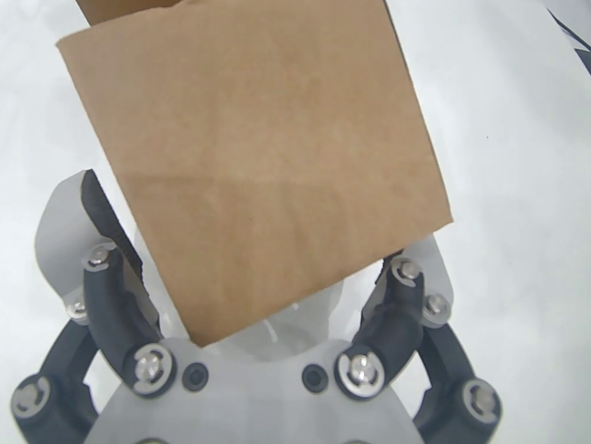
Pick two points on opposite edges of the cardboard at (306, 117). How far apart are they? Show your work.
Physical span ≈ 8.4 cm
Opposite edges: (125, 196), (407, 73)
Span in the image = √((407 − 125)² + (196 − 73)²) = 308 px
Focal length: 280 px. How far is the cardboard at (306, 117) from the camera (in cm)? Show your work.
Depth = focal length × physical span ÷ span in the image = 280 × 8.4 ÷ 308 = 7.6 cm
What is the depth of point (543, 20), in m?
0.22
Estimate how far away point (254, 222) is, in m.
0.07
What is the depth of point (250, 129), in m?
0.07
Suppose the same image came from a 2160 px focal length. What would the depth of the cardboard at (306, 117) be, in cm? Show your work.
Depth = focal length × physical span ÷ span in the image = 2160 × 8.4 ÷ 308 = 58.9 cm
